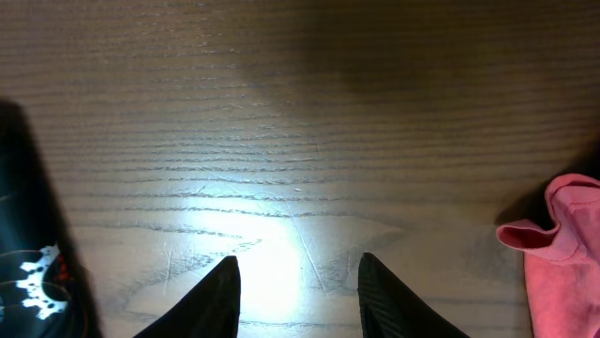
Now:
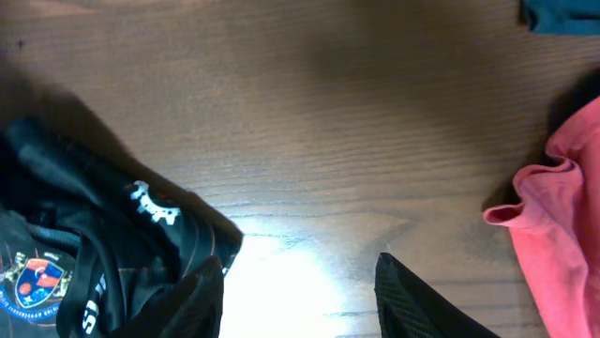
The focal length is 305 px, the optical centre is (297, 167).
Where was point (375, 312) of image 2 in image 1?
[343, 323]
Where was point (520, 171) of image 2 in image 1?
[557, 179]
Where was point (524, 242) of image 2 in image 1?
[539, 265]
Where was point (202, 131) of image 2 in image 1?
[124, 93]
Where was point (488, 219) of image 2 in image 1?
[503, 238]
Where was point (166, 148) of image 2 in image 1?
[75, 114]
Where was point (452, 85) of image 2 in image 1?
[491, 52]
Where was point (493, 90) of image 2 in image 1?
[549, 63]
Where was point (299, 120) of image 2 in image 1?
[265, 87]
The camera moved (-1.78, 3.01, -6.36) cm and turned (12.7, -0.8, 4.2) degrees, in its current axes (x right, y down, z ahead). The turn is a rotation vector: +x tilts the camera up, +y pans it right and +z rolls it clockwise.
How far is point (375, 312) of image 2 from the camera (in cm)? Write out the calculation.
In image 1: (343, 323)
Lens distortion: small
Corrected for the turn = (343, 323) rotated by (-12.7, 0.8, -4.2) degrees = (371, 417)
Shift in y = 417 - 312 = 105 px
Pixels from centre = 417 - 167 = 250 px
Depth = (focal length * move down - pixels from centre * move ahead) / shift = (305 * 3.01 - 250 * (-6.36)) / 105 = (918.05 - (-1590)) / 105 = 2508.05 / 105 = 23.9 cm
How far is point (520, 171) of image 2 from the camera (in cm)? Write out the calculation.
In image 1: (557, 179)
Lens distortion: small
Corrected for the turn = (557, 179) rotated by (-12.7, 0.8, -4.2) degrees = (574, 229)
Shift in y = 229 - 171 = 58 px
Pixels from centre = 229 - 167 = 62 px
Depth = (focal length * move down - pixels from centre * move ahead) / shift = (305 * 3.01 - 62 * (-6.36)) / 58 = (918.05 - (-394.32)) / 58 = 1312.37 / 58 = 22.6 cm
